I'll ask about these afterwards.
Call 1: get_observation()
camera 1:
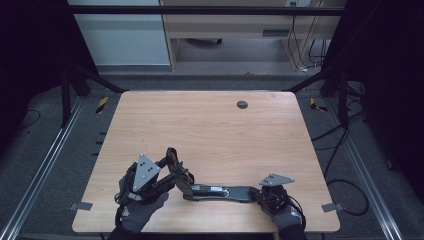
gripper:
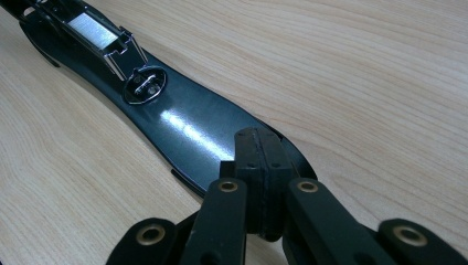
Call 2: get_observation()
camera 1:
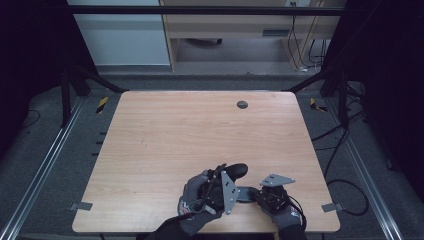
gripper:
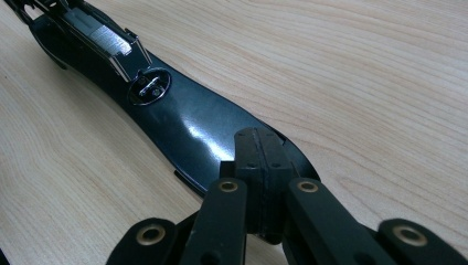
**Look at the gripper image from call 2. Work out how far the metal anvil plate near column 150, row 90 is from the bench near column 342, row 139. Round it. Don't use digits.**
Eleven centimetres

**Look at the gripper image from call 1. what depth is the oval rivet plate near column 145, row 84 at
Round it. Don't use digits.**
Fourteen centimetres

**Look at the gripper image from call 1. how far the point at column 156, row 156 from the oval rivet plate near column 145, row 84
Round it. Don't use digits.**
Four centimetres

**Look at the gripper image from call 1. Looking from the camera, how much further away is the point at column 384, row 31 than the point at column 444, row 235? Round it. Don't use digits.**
Six centimetres

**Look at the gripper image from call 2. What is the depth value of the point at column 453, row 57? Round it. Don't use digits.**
Fifteen centimetres

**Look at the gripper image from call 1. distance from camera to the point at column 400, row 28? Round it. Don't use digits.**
Sixteen centimetres

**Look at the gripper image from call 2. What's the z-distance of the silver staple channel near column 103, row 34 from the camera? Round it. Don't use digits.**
Thirteen centimetres

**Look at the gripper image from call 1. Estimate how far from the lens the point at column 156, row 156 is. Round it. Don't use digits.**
Fourteen centimetres

